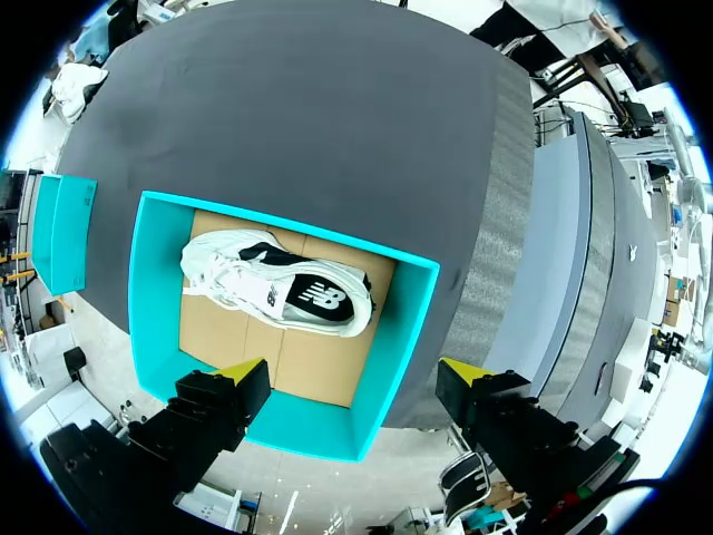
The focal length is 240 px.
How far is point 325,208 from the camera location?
351mm

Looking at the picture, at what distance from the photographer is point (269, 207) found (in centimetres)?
34.3

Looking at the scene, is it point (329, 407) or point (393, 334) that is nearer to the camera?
point (393, 334)

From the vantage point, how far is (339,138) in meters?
0.338

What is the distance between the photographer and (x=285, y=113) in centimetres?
32.4

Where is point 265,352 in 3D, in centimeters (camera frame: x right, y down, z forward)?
(-15.2, 13.6, 36.7)

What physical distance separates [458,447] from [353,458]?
3.692 ft

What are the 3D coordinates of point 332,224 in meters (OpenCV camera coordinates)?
(-0.034, -0.074, 0.354)

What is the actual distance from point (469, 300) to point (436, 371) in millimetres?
148

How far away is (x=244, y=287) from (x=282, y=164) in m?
0.208

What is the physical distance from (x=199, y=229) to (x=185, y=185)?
3.72 inches

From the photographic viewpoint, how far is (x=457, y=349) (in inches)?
15.84

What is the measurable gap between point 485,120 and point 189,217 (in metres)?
0.585

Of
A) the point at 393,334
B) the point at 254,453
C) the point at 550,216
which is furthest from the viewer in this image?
the point at 254,453

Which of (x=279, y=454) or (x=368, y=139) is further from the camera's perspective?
(x=279, y=454)

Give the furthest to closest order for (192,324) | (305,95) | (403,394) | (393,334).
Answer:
(403,394), (192,324), (305,95), (393,334)

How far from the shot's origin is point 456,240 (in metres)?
0.373

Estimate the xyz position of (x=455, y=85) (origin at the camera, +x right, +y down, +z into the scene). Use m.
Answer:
(0.207, -0.386, 0.336)

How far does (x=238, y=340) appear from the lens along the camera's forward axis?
1.185 ft

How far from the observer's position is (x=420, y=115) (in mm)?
341

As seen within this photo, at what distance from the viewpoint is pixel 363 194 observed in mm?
352

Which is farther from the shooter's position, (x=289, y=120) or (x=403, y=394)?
(x=403, y=394)

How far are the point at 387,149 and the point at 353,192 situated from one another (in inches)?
3.69
